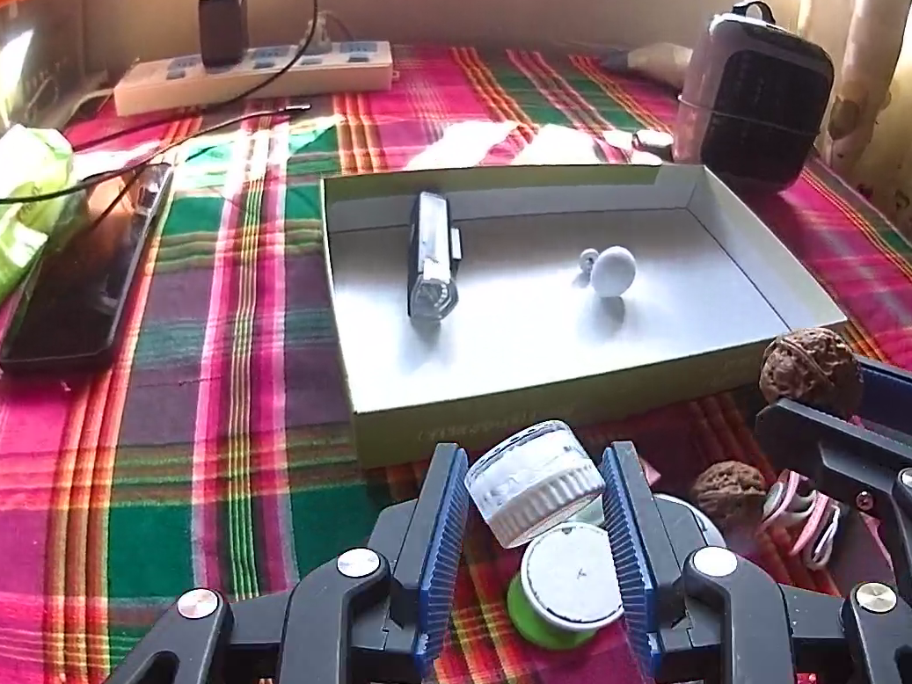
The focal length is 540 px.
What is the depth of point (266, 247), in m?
0.26
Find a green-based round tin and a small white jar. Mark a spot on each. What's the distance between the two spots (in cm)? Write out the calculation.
Green-based round tin: pixel (567, 590), depth ≈ 13.8 cm
Small white jar: pixel (535, 480), depth ≈ 10.4 cm
Gap in the image plane ≈ 4.5 cm
Depth gap = 13.8 − 10.4 = 3.4 cm
Straight-line distance = √(gap in the image plane² + depth gap²) = √(4.5² + 3.4²) = 5.6 cm
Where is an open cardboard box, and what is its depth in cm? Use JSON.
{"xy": [526, 405], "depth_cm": 18.7}
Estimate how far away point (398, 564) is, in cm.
7.7
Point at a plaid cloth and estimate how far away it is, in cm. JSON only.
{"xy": [95, 515], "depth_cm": 14.3}
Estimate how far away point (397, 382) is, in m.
0.21
